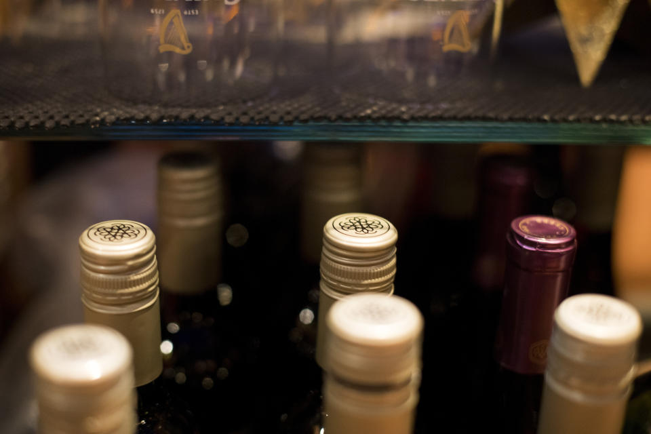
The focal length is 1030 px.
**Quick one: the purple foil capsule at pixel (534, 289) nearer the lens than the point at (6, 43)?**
Yes

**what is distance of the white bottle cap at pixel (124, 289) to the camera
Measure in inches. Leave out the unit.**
15.4

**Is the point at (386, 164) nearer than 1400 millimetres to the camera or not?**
Yes

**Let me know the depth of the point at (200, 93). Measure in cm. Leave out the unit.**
46.8

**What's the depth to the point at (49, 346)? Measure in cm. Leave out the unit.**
34.8

